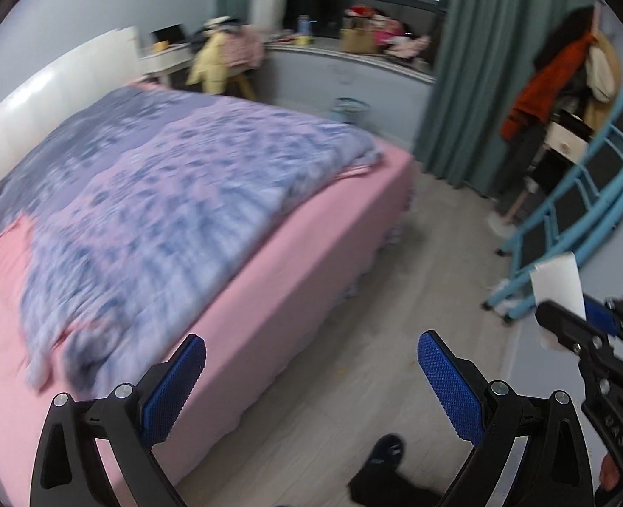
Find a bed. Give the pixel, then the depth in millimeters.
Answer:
(271,266), 500 millimeters

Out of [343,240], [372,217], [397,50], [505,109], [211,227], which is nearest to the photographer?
[211,227]

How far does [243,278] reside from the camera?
0.474 m

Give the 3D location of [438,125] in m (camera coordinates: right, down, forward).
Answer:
(0.732, -0.747, 1.243)

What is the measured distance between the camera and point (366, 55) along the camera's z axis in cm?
134.2

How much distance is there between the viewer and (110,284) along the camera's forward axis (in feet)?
1.433

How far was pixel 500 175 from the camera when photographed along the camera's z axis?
1.064 meters

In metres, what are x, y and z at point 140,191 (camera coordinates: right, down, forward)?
(-0.505, -0.187, 0.633)

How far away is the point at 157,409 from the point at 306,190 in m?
0.567

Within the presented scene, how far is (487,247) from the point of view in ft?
3.870

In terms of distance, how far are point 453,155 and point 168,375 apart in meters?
1.677

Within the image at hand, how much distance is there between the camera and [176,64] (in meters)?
1.341

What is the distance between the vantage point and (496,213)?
4.327ft

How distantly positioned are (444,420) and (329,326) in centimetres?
57.7

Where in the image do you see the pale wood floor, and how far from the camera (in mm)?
[356,326], 926 mm

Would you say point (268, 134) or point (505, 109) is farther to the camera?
point (505, 109)

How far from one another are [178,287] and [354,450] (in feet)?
2.395

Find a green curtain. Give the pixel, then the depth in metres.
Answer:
(462, 92), 1.020 metres

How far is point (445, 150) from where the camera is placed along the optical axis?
1.327m

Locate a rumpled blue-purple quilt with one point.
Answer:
(165,190)

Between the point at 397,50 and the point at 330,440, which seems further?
the point at 397,50
